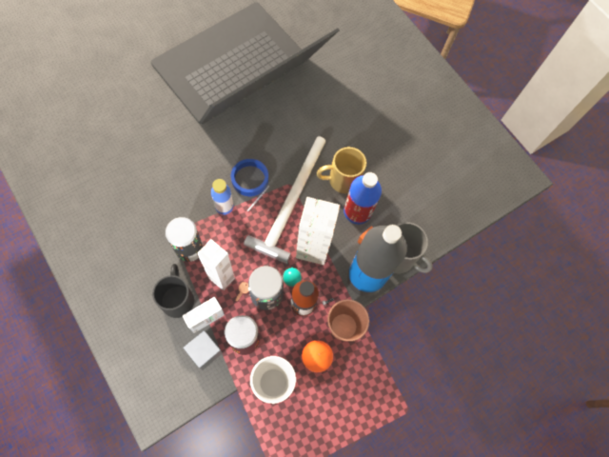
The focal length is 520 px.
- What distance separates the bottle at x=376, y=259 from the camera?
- about 3.2ft
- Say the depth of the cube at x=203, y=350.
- about 3.6ft
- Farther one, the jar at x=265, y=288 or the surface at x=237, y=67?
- the surface at x=237, y=67
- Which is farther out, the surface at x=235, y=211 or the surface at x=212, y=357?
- the surface at x=235, y=211
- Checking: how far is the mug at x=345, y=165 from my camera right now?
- about 4.3ft
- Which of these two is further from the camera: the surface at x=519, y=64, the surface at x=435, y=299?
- the surface at x=519, y=64
